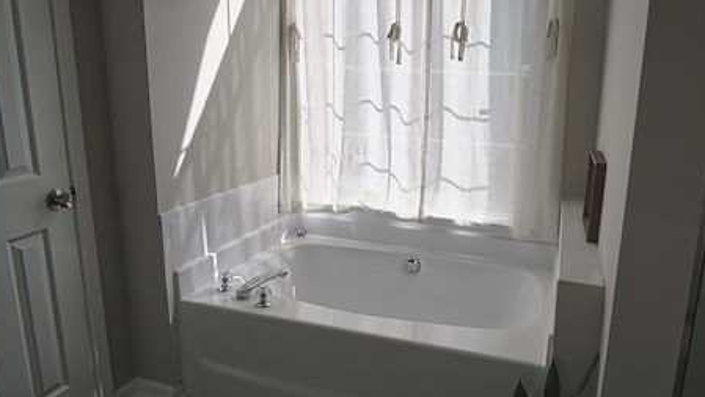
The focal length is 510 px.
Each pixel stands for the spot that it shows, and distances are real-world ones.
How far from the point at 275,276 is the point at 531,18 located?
5.36ft

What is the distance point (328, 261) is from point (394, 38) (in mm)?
1219

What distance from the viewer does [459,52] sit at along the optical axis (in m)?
2.35

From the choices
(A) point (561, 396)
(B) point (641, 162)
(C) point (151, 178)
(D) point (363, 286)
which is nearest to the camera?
(B) point (641, 162)

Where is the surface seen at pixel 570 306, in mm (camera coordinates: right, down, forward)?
(681, 337, 1545)

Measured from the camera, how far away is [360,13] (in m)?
2.52

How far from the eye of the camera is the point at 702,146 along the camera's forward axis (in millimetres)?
1090

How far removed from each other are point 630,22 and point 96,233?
6.63 ft

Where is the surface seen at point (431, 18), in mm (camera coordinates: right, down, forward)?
(373, -852, 2369)

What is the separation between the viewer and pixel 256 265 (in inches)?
101

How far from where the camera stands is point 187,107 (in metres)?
2.20

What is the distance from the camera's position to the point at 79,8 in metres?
1.93

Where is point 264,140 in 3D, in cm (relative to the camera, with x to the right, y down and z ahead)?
(-45, -30, 272)

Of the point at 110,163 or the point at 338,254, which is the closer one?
the point at 110,163

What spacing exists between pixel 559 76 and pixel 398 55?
77cm

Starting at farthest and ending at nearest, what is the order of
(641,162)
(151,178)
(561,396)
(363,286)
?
(363,286), (151,178), (561,396), (641,162)

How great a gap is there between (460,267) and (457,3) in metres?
1.28

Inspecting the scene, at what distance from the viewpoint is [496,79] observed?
2.33 metres

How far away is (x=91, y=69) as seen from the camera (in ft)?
6.58

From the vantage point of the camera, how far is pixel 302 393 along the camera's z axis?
2051 mm

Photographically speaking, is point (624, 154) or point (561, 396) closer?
point (624, 154)

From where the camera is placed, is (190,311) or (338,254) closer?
(190,311)

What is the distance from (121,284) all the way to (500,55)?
6.28ft
